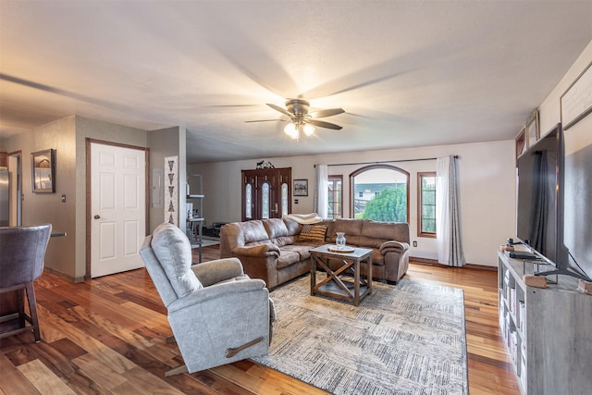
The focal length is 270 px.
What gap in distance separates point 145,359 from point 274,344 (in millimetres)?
1005

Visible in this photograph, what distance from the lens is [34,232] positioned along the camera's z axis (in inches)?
88.1

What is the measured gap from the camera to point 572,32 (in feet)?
5.57

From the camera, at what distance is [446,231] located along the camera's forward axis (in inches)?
205

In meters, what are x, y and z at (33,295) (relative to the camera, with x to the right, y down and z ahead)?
(-2.26, 0.84, 2.36)

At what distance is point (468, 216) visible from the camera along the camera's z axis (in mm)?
5184

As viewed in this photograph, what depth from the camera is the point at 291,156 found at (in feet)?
23.6

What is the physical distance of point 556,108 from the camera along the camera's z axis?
2.52 metres

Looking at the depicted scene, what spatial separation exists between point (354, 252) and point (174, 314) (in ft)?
7.75

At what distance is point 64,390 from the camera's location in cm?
178

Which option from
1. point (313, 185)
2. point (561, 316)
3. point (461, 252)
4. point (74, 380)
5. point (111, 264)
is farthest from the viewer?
point (313, 185)

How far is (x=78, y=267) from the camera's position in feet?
12.6

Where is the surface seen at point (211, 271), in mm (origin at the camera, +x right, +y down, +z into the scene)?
(-795, 695, 2568)

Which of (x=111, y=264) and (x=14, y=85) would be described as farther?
(x=111, y=264)

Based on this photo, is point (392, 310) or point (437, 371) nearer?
point (437, 371)

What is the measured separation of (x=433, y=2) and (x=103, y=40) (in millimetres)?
2062

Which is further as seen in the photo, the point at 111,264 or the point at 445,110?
the point at 111,264

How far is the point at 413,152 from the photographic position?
566 centimetres

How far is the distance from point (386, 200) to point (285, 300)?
3709 millimetres

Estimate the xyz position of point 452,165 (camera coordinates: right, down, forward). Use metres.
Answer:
(2.96, -0.61, 5.17)

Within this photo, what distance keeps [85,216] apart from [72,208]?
20 cm

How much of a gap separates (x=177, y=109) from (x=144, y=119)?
0.87 metres

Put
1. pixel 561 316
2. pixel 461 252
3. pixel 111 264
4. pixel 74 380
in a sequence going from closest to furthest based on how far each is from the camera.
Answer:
pixel 561 316 < pixel 74 380 < pixel 111 264 < pixel 461 252
